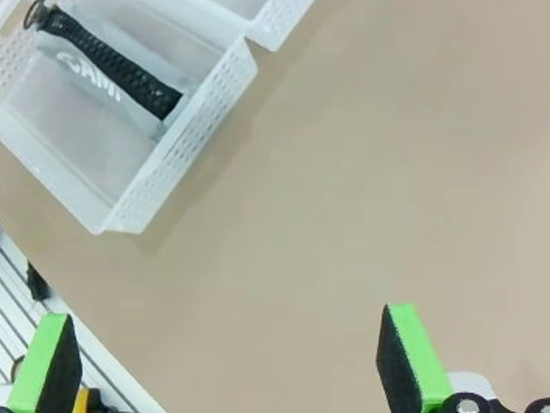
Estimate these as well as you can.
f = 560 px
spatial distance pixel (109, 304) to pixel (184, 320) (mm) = 80
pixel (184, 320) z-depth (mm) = 492
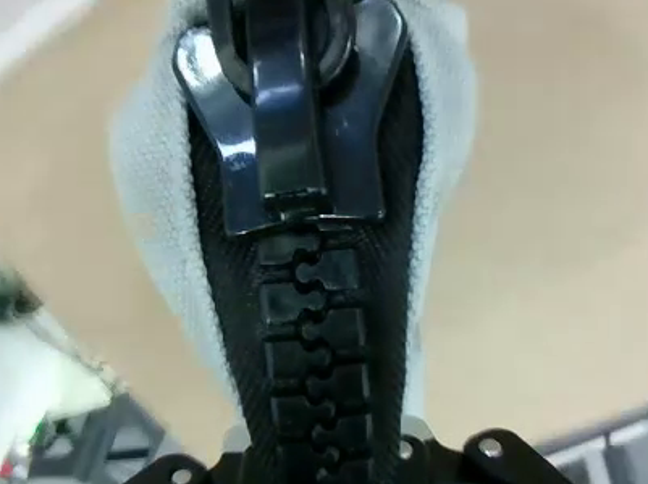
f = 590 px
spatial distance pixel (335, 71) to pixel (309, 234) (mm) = 22
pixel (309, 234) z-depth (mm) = 73
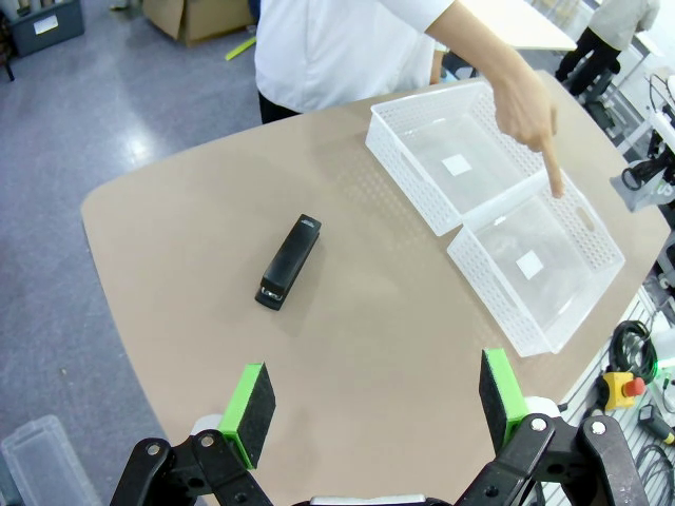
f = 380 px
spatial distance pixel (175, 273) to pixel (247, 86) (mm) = 1717
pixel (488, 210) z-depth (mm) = 522
